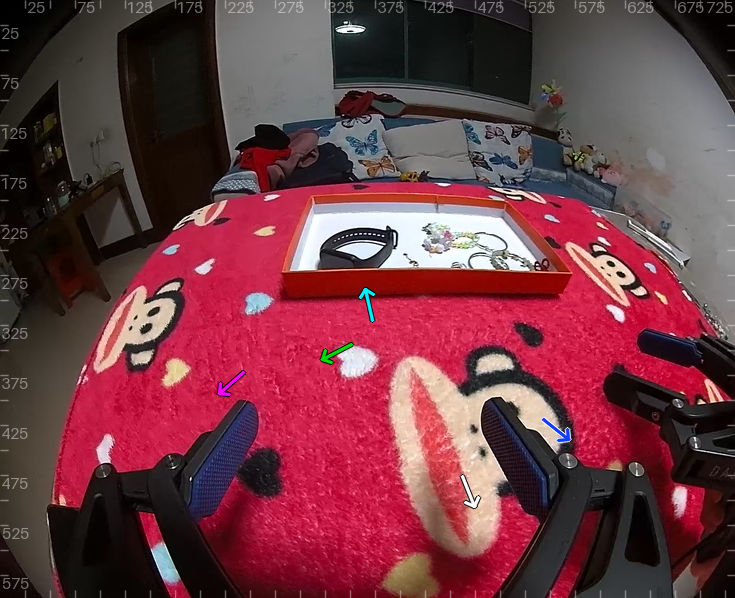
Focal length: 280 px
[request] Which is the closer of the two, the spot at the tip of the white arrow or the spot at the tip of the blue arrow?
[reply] spot at the tip of the white arrow
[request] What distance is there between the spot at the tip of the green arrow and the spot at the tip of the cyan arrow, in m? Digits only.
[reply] 0.081
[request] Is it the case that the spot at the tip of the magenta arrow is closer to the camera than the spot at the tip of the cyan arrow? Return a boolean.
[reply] True
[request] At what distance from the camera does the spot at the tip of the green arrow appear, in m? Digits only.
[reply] 0.214
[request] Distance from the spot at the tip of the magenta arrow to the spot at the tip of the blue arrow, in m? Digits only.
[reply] 0.263
